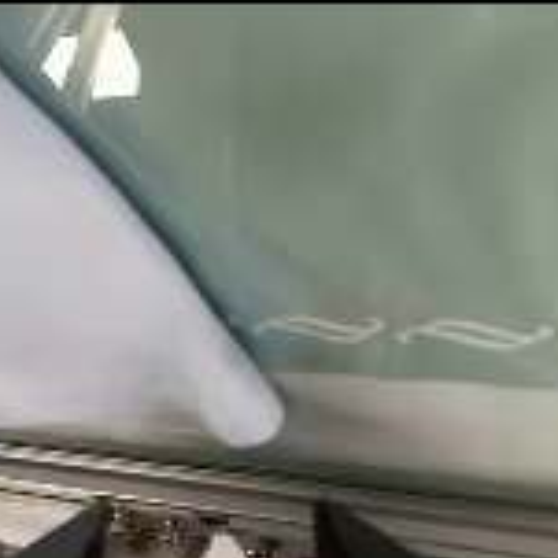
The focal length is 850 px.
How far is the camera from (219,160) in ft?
0.611

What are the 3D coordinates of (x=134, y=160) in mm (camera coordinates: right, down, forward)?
(-32, -27, 192)

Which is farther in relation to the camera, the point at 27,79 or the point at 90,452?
the point at 90,452

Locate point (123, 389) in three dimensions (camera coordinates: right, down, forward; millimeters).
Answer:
(-51, 37, 276)

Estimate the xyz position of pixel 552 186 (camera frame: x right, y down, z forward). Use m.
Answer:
(0.053, -0.018, 0.174)

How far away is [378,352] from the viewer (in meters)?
0.230

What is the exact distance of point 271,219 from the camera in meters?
0.198

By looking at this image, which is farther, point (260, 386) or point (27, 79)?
point (260, 386)

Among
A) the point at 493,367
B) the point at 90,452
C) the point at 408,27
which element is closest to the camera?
the point at 408,27

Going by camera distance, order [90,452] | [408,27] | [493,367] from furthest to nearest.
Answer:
[90,452] > [493,367] > [408,27]

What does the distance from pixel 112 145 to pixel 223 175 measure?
2.6 centimetres

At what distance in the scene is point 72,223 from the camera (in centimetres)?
21.3

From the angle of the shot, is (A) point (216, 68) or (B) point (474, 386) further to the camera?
(B) point (474, 386)

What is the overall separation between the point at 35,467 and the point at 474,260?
224 millimetres

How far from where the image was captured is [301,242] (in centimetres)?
20.1

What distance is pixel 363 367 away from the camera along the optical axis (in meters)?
0.237

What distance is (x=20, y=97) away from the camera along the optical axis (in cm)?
18.3

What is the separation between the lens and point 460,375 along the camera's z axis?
0.231 m

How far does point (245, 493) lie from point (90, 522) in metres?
0.147

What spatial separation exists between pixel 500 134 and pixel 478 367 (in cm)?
7.8

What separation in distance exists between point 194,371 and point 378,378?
0.055m

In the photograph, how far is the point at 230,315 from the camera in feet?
0.759

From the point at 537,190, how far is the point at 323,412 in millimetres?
111
